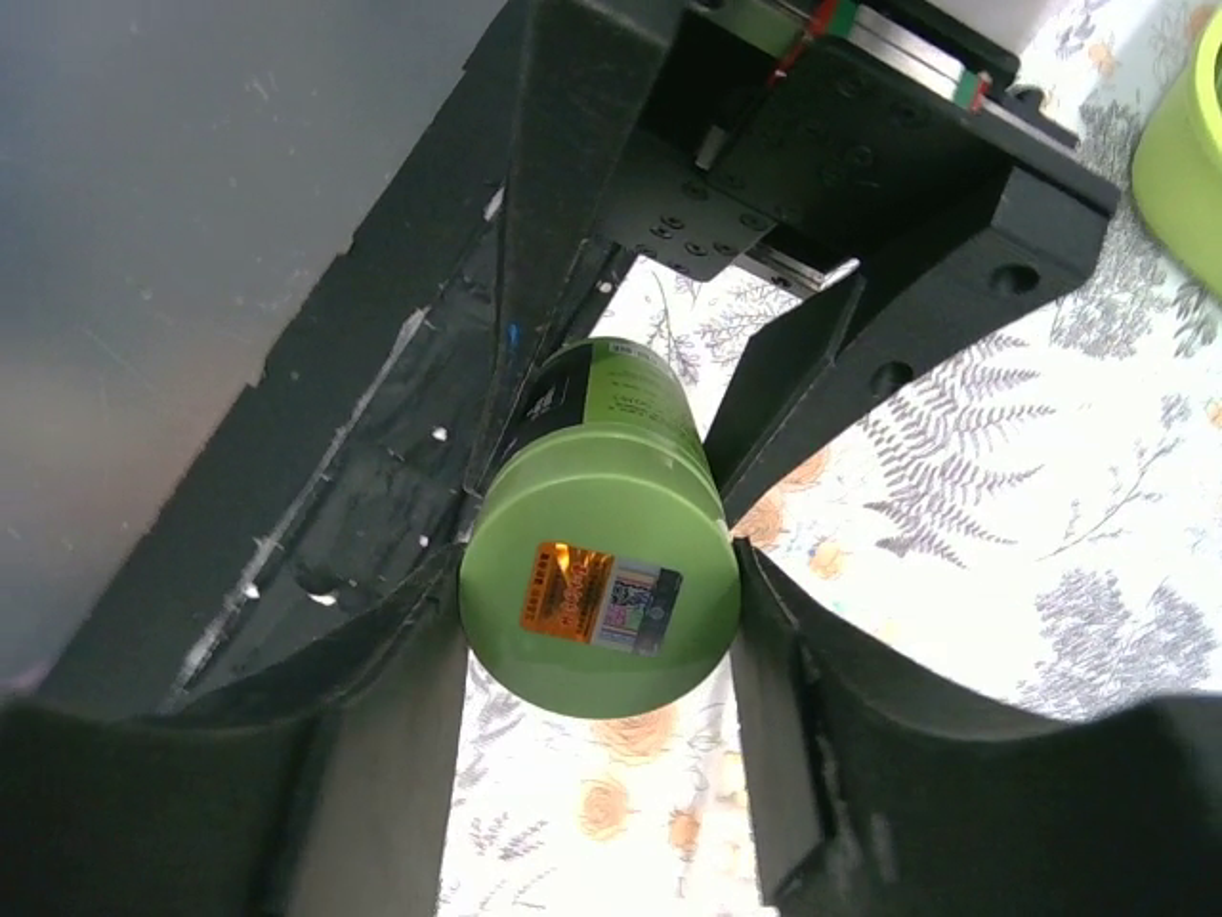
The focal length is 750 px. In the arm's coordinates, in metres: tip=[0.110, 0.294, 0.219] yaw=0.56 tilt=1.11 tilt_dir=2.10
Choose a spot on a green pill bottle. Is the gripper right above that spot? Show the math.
Green pill bottle: pixel (600, 572)
Going straight down, the gripper lands at: (604, 563)
Gap right in the picture ≈ -0.001 m
Gap up in the picture ≈ -0.004 m
Picture right, in the arm's axes = (cos(yaw), sin(yaw)) = (cos(0.56), sin(0.56)) = (0.847, 0.531)
Picture up, in the arm's axes = (-sin(yaw), cos(yaw)) = (-0.531, 0.847)
Move = gap right × picture right + gap up × picture up = -0.001 × (0.847, 0.531) + (-0.004) × (-0.531, 0.847) = (0.001, -0.004) m
New position = tip + move = (0.110, 0.294) + (0.001, -0.004) = (0.111, 0.290) m
Length of the move = √(0.001² + (-0.004)²) = 0.004 m
Lined up (within 0.02 m)? 0.004 < 0.02, so yes
